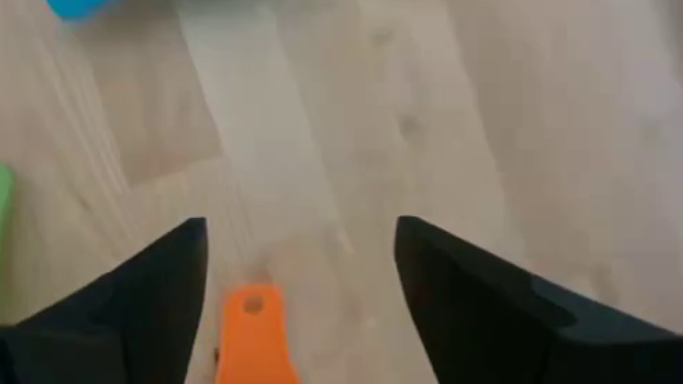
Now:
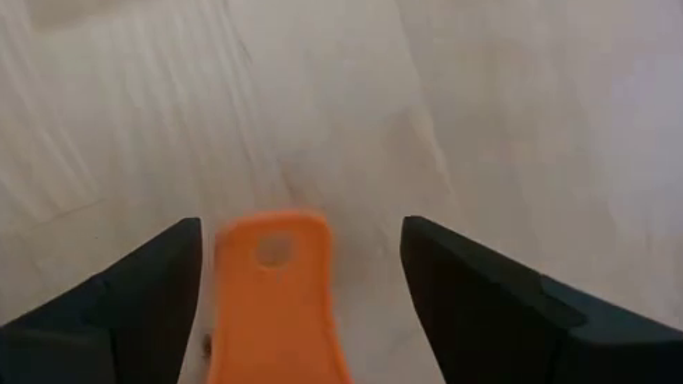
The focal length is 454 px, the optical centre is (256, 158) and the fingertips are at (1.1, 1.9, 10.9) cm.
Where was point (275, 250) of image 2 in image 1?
[253, 305]
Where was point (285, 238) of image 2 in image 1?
[260, 299]
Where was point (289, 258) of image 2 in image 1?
[262, 311]
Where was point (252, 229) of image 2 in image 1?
[240, 294]
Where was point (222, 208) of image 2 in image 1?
[224, 281]
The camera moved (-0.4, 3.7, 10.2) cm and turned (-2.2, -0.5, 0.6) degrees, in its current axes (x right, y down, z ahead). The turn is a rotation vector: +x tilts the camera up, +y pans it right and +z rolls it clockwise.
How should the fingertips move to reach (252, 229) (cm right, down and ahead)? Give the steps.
Match in image 1: (240, 294)
Lens distortion: small
With the camera's turn undone = (240, 294) rotated by (2.2, 0.5, -0.6) degrees = (245, 275)
Parallax in y = 275 − 229 = 46 px
Pixels from centre = 275 − 158 = 117 px
Depth = (focal length × move down − pixels from centre × move ahead) / parallax = (454 × 3.7 − 117 × 10.2) / 46 = (1679.8 − 1193.4) / 46 = 486.4 / 46 = 10.6 cm
Right of the camera = (x − centre x) × depth / focal length = (252 − 256) × 10.6 / 454 = -0.1 cm
Down from the camera = (y − centre y) × depth / focal length = (229 − 158) × 10.6 / 454 = 1.7 cm
Offset = (right, down, depth) − fingertips = (-0.1, 1.7, 10.6) − (1.1, 1.9, 10.9) = (-1.2, -0.2, -0.3) cm
Between the fingers? yes
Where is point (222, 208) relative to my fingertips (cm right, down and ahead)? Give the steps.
Match in image 1: (224, 281)
Lens distortion: small
With the camera's turn undone = (224, 281) rotated by (2.2, 0.5, -0.6) degrees = (229, 263)
Parallax in y = 263 − 208 = 55 px
Pixels from centre = 263 − 158 = 105 px
Depth = (focal length × move down − pixels from centre × move ahead) / parallax = (454 × 3.7 − 105 × 10.2) / 55 = (1679.8 − 1071) / 55 = 608.8 / 55 = 11.1 cm
Right of the camera = (x − centre x) × depth / focal length = (222 − 256) × 11.1 / 454 = -0.8 cm
Down from the camera = (y − centre y) × depth / focal length = (208 − 158) × 11.1 / 454 = 1.2 cm
Offset = (right, down, depth) − fingertips = (-0.8, 1.2, 11.1) − (1.1, 1.9, 10.9) = (-1.9, -0.7, 0.2) cm
Between the fingers? yes
